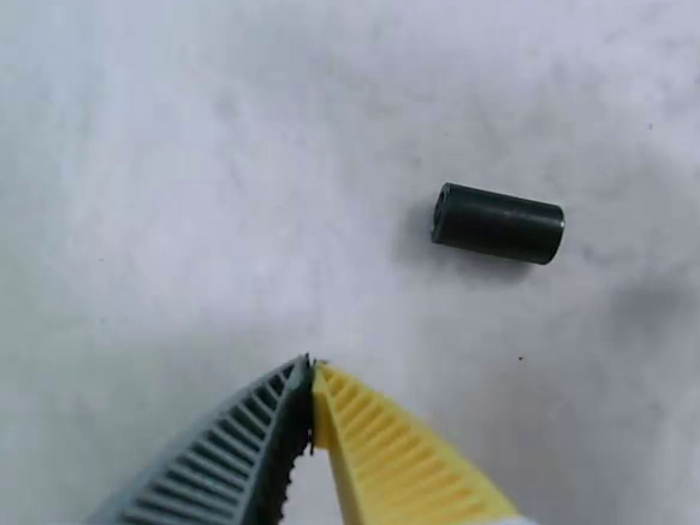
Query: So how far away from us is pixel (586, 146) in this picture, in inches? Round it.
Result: 7 inches
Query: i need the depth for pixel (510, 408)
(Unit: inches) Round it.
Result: 6 inches
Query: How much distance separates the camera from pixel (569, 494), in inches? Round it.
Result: 6 inches
